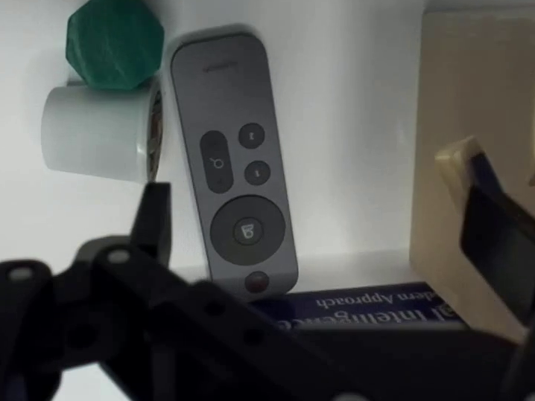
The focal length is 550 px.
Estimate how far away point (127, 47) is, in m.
0.223
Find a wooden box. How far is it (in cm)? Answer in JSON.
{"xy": [476, 86], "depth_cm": 23.3}
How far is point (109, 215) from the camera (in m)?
0.279
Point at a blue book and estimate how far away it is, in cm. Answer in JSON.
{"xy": [363, 306], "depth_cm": 28.7}
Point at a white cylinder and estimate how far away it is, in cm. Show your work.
Pixel: (96, 131)
Opposite edges: (92, 175), (100, 90)
Apparent size = √((100 - 92)² + (175 - 90)²) = 85 px
Physical size ≈ 3.7 cm
Distance = focal length · physical size / apparent size = 550 · 3.7 / 85 = 23.9 cm
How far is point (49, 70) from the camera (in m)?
0.256
